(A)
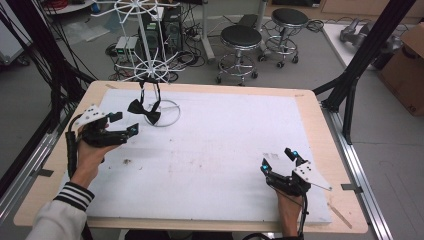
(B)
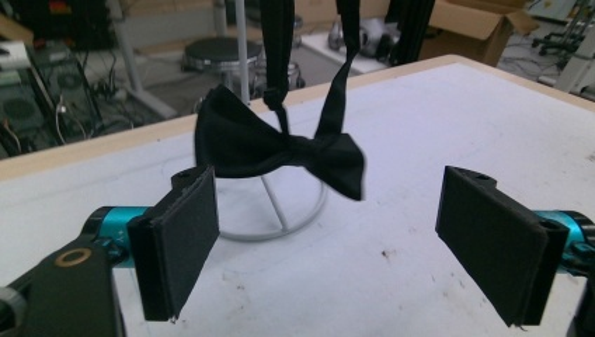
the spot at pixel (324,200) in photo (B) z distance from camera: 1 foot
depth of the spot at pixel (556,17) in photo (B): 13 feet
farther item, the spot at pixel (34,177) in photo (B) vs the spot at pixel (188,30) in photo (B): the spot at pixel (188,30) in photo (B)
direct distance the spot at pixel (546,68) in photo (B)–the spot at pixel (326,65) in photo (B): 7 feet
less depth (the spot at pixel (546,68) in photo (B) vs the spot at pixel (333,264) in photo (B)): the spot at pixel (333,264) in photo (B)
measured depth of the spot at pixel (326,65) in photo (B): 8 feet
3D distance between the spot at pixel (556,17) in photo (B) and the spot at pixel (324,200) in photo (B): 17 feet
